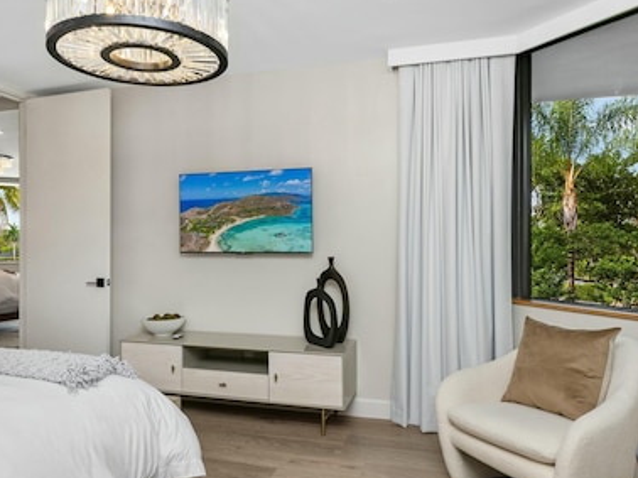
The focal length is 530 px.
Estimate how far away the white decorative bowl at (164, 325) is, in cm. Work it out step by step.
Edges: (143, 326), (185, 322)
Physical size ≈ 29.8 cm
Size in the image = √((185 − 143)² + (326 − 322)²) = 42 px
Depth = focal length × physical size ÷ size in the image = 530 × 29.8 ÷ 42 = 376.0 cm
